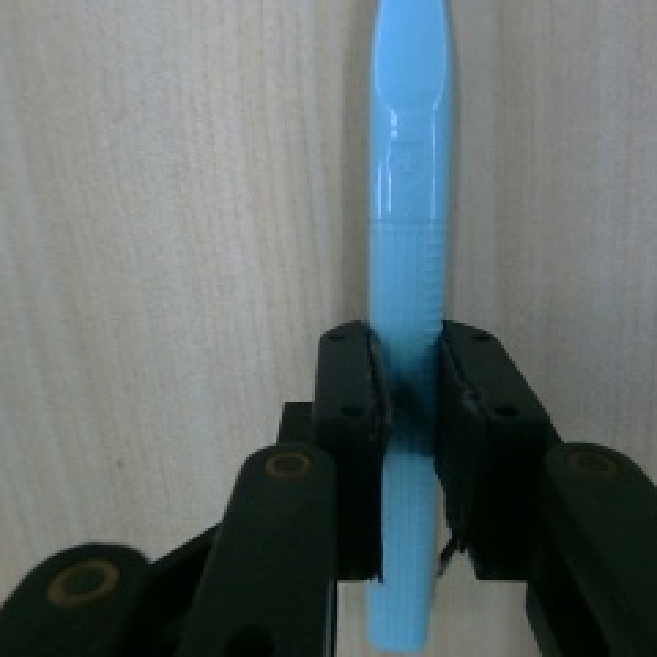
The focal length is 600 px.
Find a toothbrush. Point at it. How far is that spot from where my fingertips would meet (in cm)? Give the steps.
Where the fingertips would meet: pixel (406, 368), depth ≈ 11.4 cm
Toothbrush: pixel (409, 42), depth ≈ 7.8 cm
Forward = object depth − fingertip depth = 7.8 − 11.4 = -3.6 cm
Right of the fingertips ≈ -0.3 cm
Down from the fingertips ≈ -4.5 cm
Distance = √(forward² + right² + down²) = √((-3.6)² + (-0.3)² + (-4.5)²) = 5.8 cm
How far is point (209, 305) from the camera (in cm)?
11.0
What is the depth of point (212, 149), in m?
0.102
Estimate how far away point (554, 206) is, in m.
0.104
